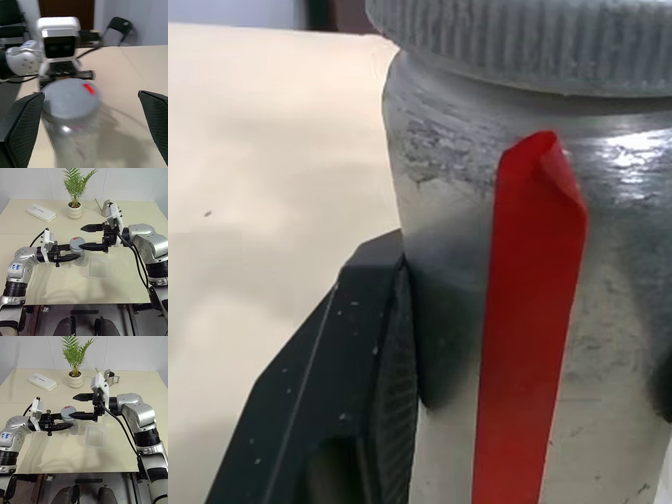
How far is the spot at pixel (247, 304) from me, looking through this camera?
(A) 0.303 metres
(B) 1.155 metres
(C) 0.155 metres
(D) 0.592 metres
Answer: (A)
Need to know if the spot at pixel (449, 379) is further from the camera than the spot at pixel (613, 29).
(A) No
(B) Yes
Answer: (B)
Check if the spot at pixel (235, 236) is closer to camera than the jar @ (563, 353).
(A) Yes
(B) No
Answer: (B)
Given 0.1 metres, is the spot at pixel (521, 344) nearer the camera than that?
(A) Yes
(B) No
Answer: (A)
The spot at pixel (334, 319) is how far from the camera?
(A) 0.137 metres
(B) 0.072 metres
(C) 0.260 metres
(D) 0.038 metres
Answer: (B)
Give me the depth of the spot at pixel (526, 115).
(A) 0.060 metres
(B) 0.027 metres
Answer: (A)
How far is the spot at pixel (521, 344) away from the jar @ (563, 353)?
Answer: 0.005 metres
